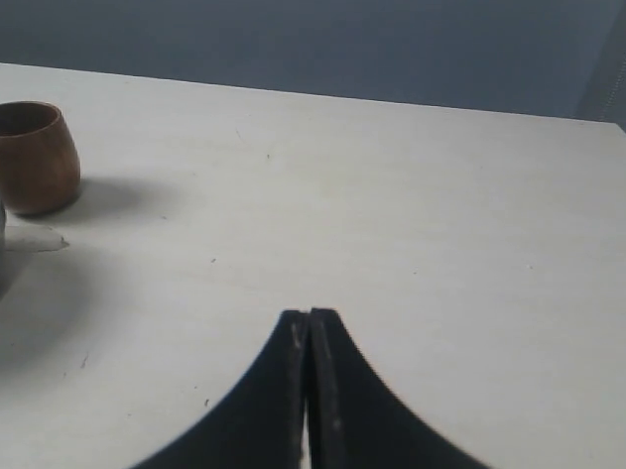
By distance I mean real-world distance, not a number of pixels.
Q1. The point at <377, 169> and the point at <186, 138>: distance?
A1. 0.213 meters.

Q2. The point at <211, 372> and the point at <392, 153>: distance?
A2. 0.328 meters.

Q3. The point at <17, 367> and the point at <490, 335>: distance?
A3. 0.307 meters.

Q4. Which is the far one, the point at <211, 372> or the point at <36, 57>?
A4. The point at <36, 57>.

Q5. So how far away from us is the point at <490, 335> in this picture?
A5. 0.348 meters.

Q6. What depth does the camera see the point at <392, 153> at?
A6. 0.541 meters.

